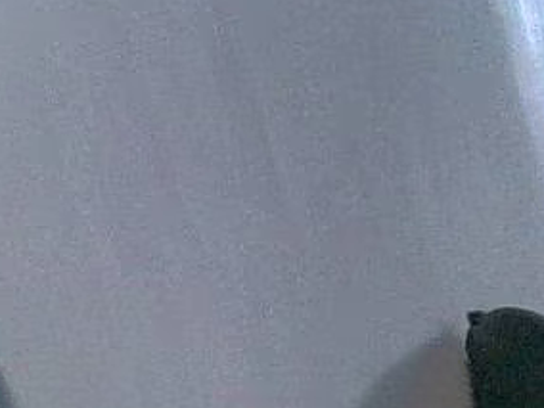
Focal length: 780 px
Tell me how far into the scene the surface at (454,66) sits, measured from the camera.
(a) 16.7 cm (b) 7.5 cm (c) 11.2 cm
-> c
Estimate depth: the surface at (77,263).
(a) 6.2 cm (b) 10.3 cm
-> b
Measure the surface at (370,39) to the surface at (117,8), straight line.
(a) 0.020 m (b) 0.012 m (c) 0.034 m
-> c
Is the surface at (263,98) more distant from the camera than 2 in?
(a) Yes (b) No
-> a
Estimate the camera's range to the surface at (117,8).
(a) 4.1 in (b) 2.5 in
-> a
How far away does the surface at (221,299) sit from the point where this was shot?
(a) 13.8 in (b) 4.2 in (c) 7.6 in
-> b
